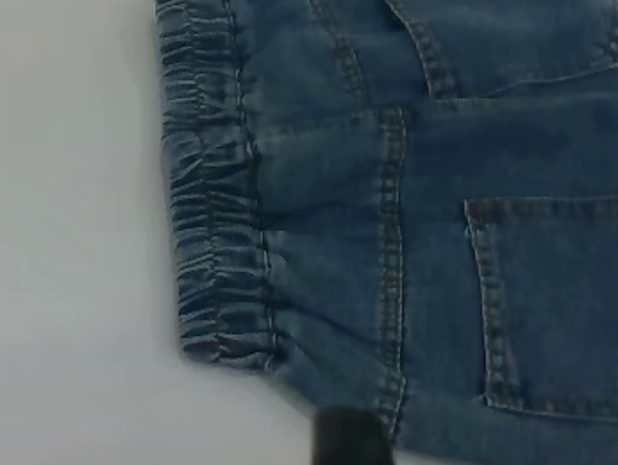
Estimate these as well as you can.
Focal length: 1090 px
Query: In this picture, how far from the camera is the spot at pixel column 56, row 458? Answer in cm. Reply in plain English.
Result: The spot at pixel column 56, row 458 sits about 44.8cm away.
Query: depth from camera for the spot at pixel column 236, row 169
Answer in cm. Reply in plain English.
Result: About 52.7cm.
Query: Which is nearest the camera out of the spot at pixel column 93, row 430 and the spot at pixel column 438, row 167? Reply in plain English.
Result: The spot at pixel column 93, row 430 is closest.
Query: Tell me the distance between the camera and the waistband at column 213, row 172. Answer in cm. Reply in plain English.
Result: 52.6cm or so.
